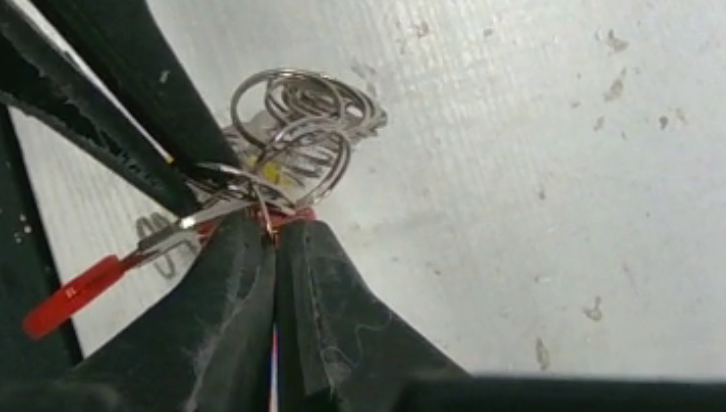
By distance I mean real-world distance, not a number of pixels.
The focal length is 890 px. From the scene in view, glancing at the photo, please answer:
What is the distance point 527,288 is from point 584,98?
2.76 inches

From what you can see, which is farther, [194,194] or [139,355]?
[194,194]

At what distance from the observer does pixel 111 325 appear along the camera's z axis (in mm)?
318

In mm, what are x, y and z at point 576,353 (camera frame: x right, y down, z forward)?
(74, 51, 324)

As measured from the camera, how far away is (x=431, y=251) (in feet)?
1.05

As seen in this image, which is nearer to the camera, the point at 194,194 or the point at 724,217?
the point at 194,194

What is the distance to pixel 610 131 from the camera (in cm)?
32.0

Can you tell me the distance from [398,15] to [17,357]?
0.19 meters

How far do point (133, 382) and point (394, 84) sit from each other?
0.25m

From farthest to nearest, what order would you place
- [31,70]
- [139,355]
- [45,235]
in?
[45,235], [31,70], [139,355]

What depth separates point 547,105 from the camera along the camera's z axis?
31.9 cm

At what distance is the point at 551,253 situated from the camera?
0.32 meters

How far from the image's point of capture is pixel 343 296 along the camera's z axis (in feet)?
0.34

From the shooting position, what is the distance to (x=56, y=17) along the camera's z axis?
4.65 inches

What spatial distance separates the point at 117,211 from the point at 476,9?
14.8 cm

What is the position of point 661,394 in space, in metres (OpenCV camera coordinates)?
(0.011, 0.007, 0.036)

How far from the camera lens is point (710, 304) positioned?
0.33 m

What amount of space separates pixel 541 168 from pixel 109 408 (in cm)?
29.0

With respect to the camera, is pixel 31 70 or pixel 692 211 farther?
pixel 692 211

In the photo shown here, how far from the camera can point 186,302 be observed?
3.93 inches

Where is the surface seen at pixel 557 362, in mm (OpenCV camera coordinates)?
(68, 54, 324)

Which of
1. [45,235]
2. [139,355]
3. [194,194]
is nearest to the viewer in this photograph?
[139,355]
